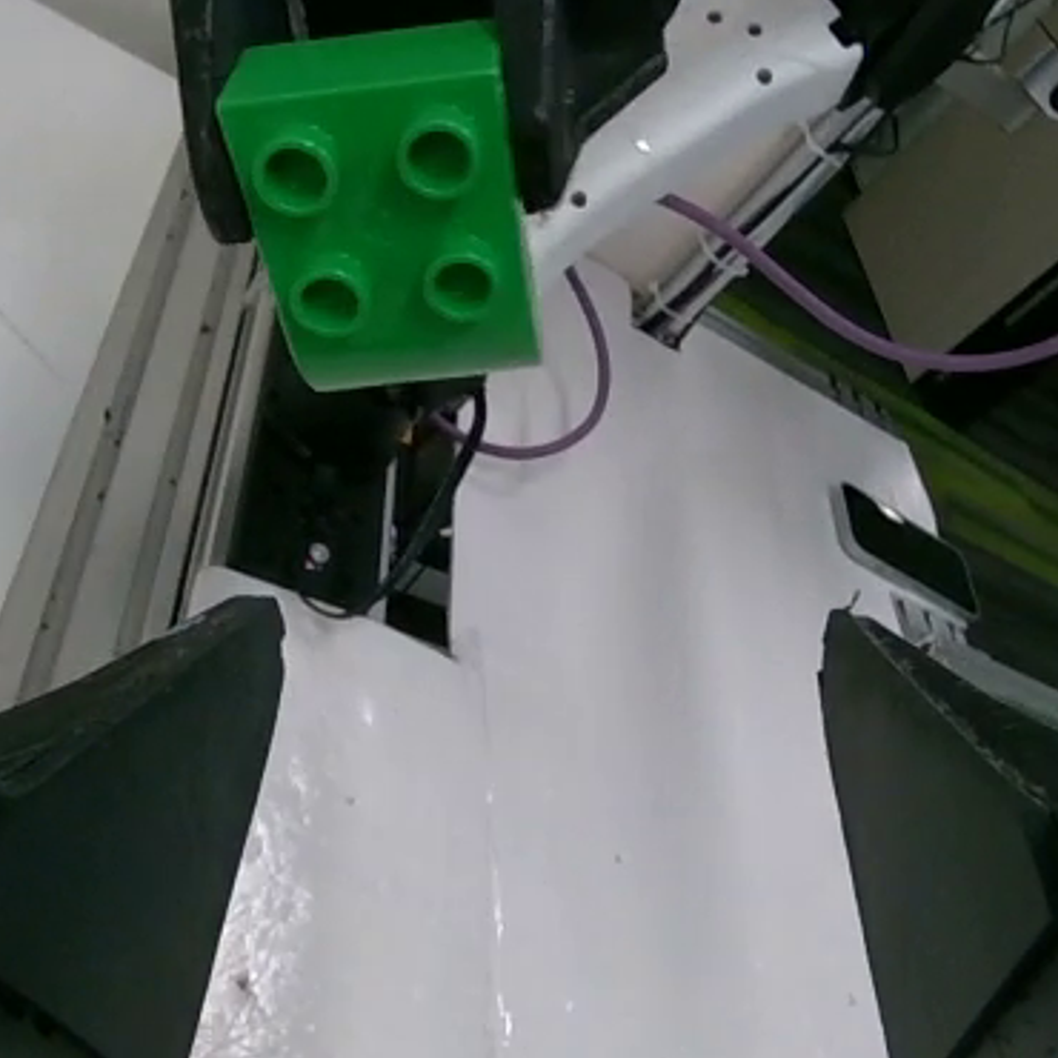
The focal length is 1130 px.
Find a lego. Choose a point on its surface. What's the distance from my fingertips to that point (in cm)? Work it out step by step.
Where the fingertips would meet: pixel (543, 633), depth ≈ 14.9 cm
Lego: pixel (364, 138), depth ≈ 12.5 cm
Ahead = object depth - fingertip depth = 12.5 - 14.9 = -2.4 cm
Right of the fingertips ≈ -1.9 cm
Down from the fingertips ≈ -5.8 cm
Distance = sqrt(ahead^2 + right^2 + down^2) = sqrt((-2.4)^2 + (-1.9)^2 + (-5.8)^2) = 6.6 cm
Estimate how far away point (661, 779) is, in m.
0.587
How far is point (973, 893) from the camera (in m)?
0.088
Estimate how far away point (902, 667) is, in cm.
11.7
